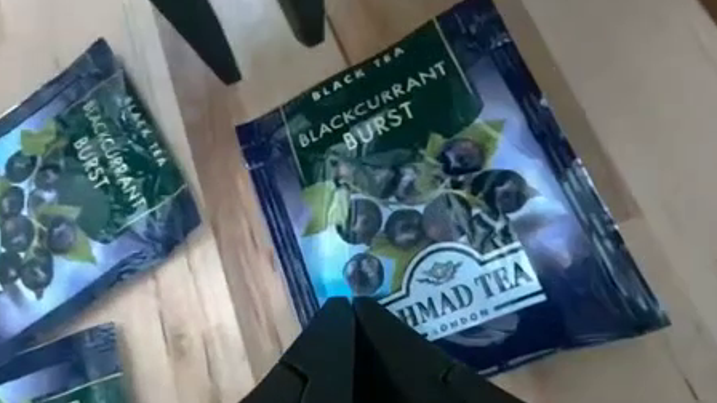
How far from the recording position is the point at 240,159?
4.41 inches

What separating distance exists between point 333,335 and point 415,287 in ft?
0.075

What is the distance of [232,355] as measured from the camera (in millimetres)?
100

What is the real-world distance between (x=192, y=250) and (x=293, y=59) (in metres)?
0.048

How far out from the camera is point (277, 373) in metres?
0.069

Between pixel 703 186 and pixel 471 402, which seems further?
pixel 703 186

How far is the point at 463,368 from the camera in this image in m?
0.072

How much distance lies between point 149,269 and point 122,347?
0.017 meters

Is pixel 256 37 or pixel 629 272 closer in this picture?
pixel 629 272

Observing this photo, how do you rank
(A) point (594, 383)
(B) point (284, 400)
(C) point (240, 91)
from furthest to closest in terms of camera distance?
(C) point (240, 91)
(A) point (594, 383)
(B) point (284, 400)

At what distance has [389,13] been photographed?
11.6 cm

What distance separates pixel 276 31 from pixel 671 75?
0.081m

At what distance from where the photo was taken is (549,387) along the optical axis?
0.094 m

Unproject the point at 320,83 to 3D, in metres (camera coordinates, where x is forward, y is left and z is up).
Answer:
(0.114, 0.009, 0.026)

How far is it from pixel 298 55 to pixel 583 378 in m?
0.086

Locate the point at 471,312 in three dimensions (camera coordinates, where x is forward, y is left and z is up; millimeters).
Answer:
(98, -21, -21)

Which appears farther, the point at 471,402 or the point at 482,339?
the point at 482,339

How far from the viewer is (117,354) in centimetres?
10.3

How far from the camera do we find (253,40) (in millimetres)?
119

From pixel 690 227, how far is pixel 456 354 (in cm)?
4.8

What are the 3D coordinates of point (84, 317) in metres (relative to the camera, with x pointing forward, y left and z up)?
(0.106, 0.060, -0.025)

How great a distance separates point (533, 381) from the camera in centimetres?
9.4

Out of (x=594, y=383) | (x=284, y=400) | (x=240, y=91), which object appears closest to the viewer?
(x=284, y=400)
